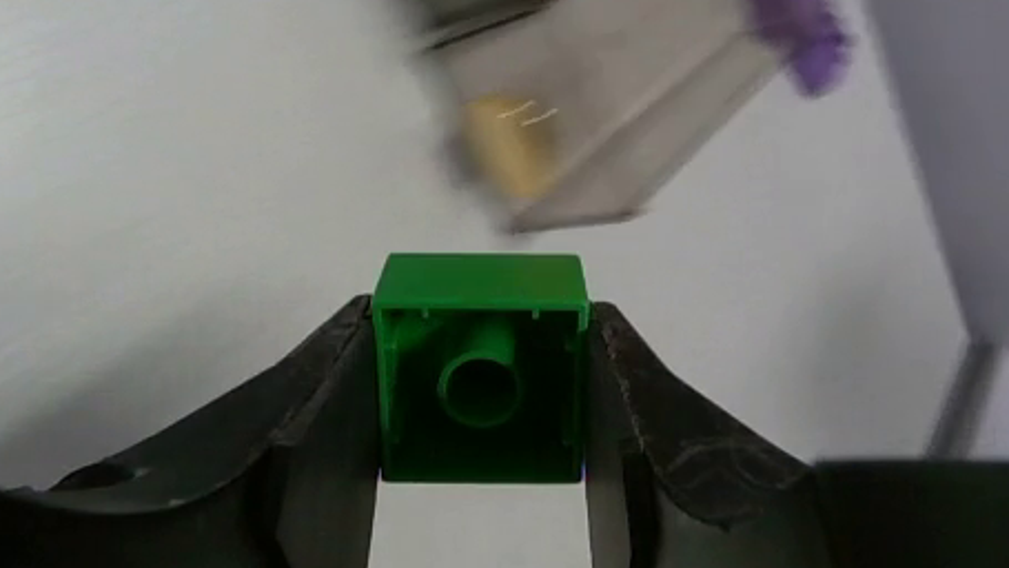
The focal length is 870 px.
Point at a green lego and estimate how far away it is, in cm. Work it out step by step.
Position in the image: (480, 336)
Edges: (481, 256), (481, 480)
Size in pixels = 480 - 256 = 224 px
True size: about 3.5 cm
Depth = focal length * true size / size in pixels = 870 * 3.5 / 224 = 13.6 cm
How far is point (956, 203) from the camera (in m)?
0.72
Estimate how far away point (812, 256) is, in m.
0.54
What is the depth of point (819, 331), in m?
0.53
